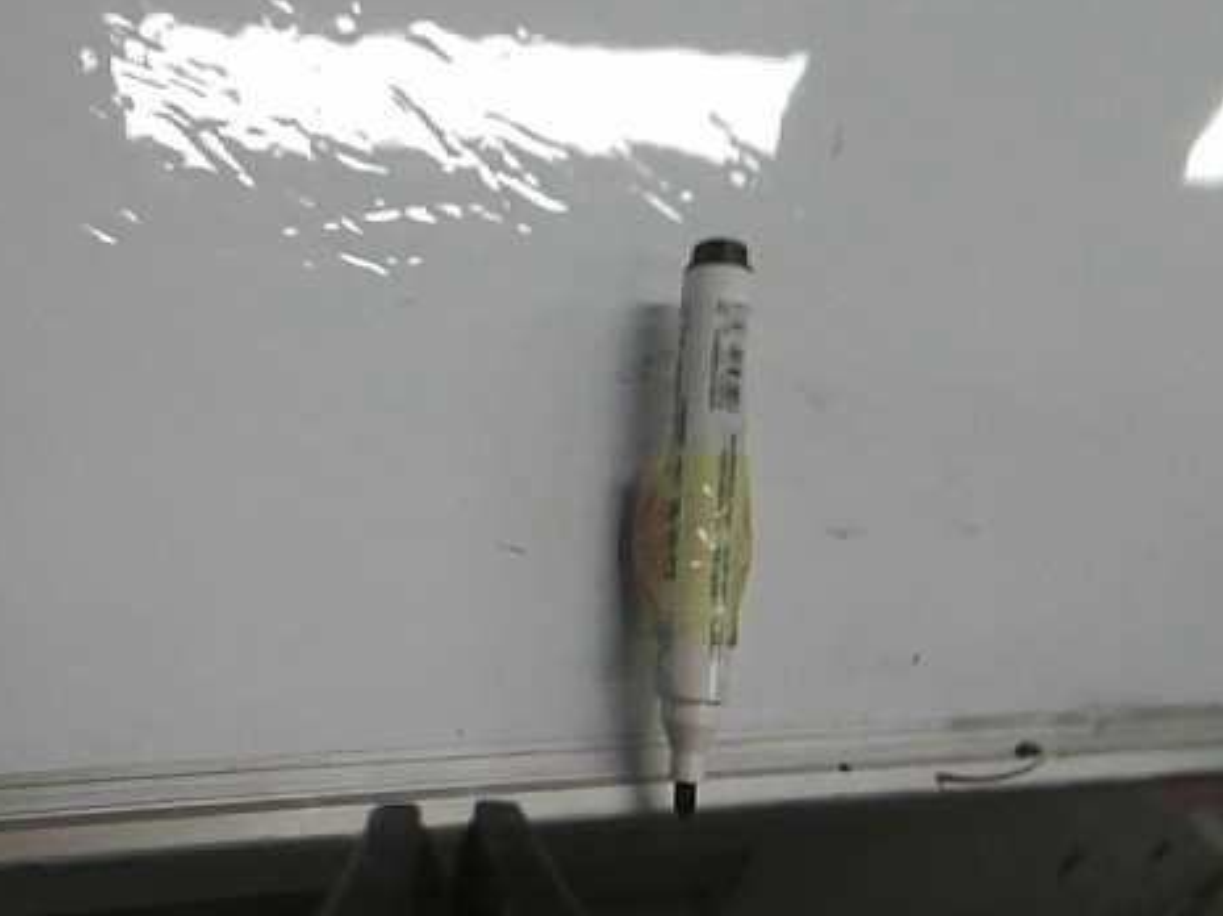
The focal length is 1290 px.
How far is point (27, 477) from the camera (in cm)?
26.9
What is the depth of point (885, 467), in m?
0.33
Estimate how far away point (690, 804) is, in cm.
28.6
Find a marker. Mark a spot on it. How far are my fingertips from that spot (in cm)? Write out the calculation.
Where the fingertips would meet: at (444, 898), depth ≈ 11.6 cm
Marker: at (706, 464), depth ≈ 29.1 cm
Ahead = object depth - fingertip depth = 29.1 - 11.6 = 17.5 cm
Right of the fingertips ≈ 5.8 cm
Down from the fingertips ≈ -4.8 cm
Distance = sqrt(ahead^2 + right^2 + down^2) = sqrt(17.5^2 + 5.8^2 + (-4.8)^2) = 19.1 cm
